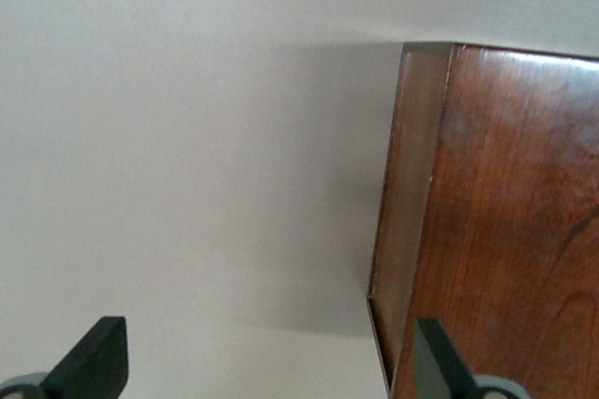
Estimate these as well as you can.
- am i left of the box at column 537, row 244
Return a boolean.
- true
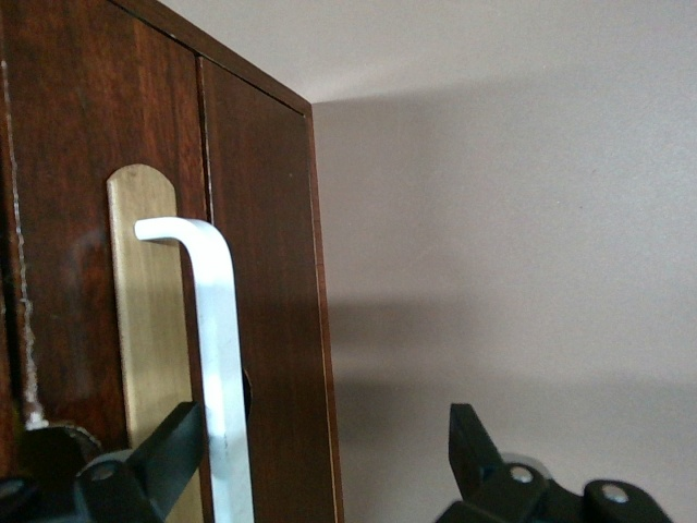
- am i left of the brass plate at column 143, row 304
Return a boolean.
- false
